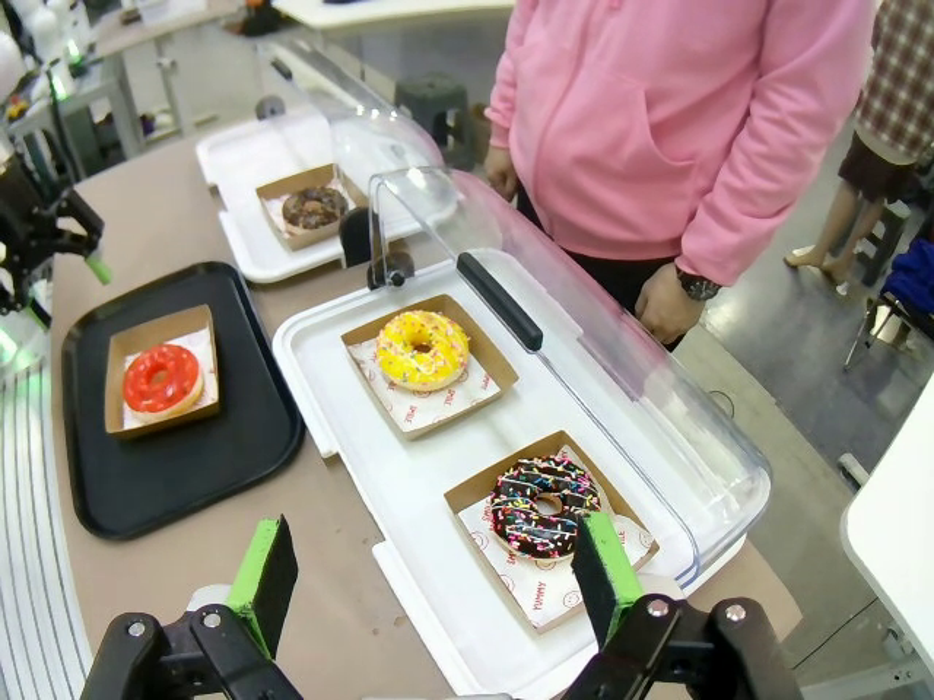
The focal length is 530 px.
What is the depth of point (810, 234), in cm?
225.5
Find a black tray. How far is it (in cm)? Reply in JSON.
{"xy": [137, 484], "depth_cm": 45.0}
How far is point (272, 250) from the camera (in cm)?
66.8
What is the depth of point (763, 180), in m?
0.44
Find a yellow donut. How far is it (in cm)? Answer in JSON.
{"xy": [423, 349], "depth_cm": 54.3}
